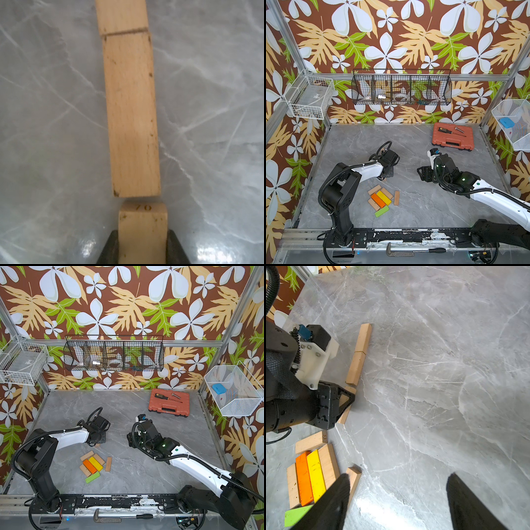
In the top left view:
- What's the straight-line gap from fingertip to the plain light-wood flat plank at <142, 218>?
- ~2.1 cm
